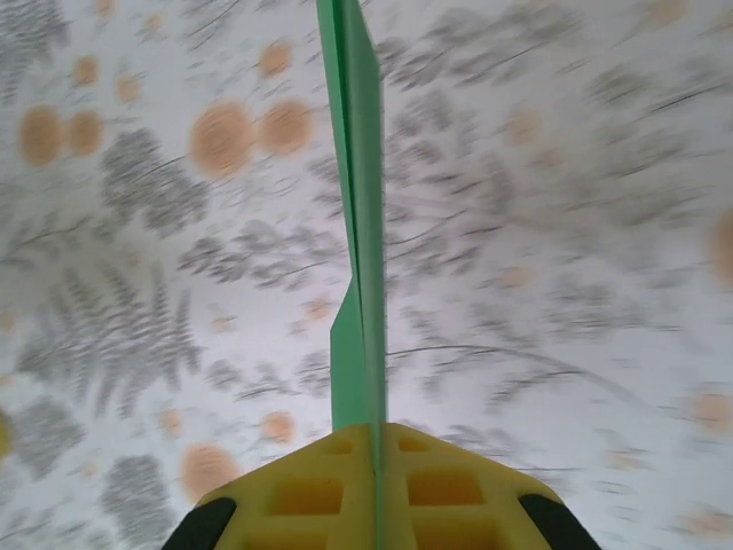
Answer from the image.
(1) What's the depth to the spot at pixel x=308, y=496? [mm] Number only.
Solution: 71
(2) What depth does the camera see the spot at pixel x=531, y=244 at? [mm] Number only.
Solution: 199
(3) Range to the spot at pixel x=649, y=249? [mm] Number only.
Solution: 184
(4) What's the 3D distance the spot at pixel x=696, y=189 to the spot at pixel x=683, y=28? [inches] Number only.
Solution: 2.6
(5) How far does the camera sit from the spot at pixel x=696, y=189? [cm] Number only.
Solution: 17.9
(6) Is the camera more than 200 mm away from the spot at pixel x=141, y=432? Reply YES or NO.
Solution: YES.
